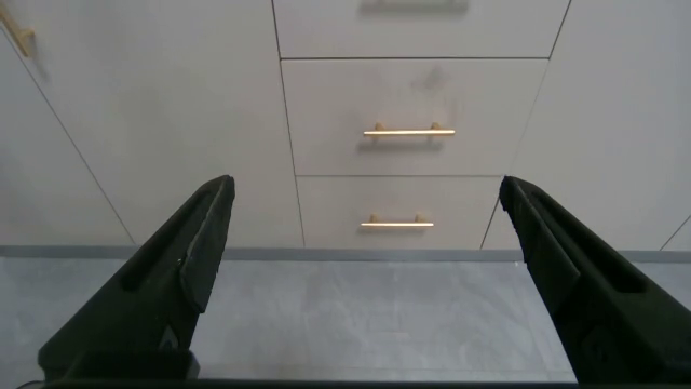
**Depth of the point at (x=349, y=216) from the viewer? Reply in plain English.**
The distance between the lens and the point at (x=349, y=216) is 79.2 cm.

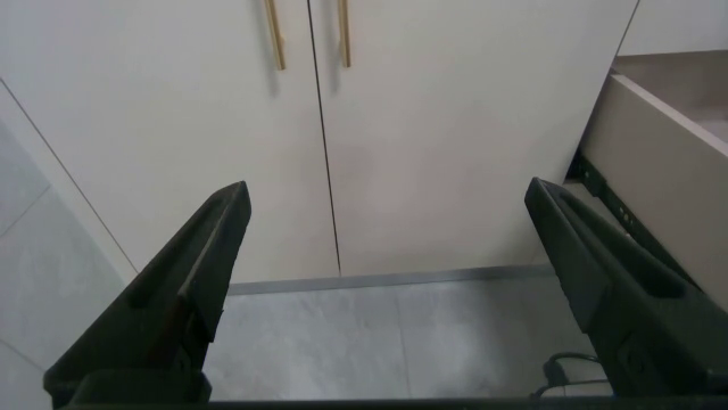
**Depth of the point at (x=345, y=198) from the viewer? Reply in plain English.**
The distance between the lens and the point at (x=345, y=198) is 61.1 cm.

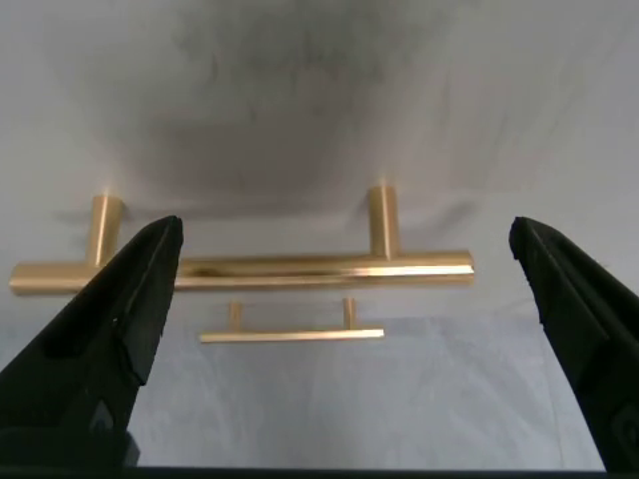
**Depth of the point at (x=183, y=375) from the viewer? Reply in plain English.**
The distance between the lens and the point at (x=183, y=375) is 51.7 cm.

